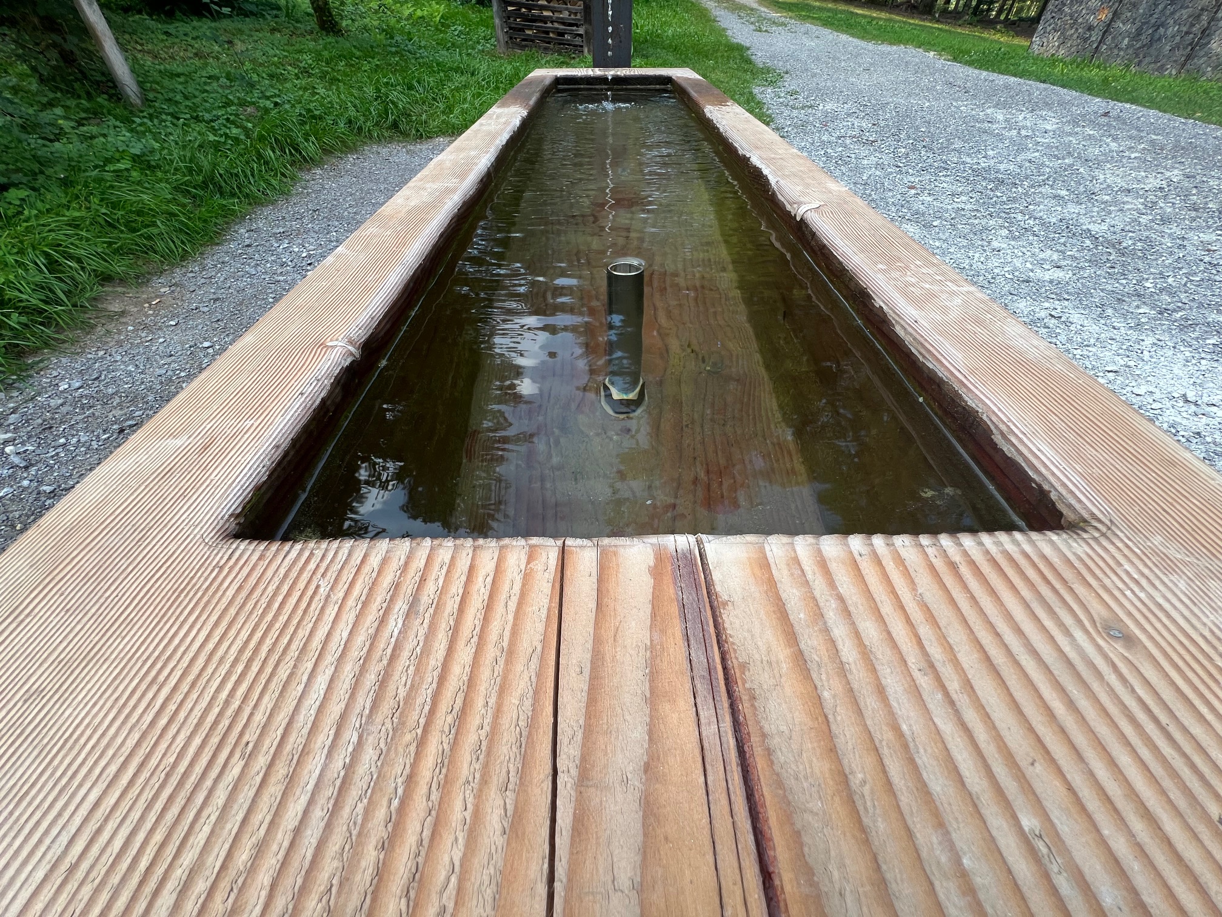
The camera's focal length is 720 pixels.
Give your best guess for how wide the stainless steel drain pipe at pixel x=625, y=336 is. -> About 40 mm.
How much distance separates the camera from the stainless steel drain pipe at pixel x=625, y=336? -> About 816 mm.
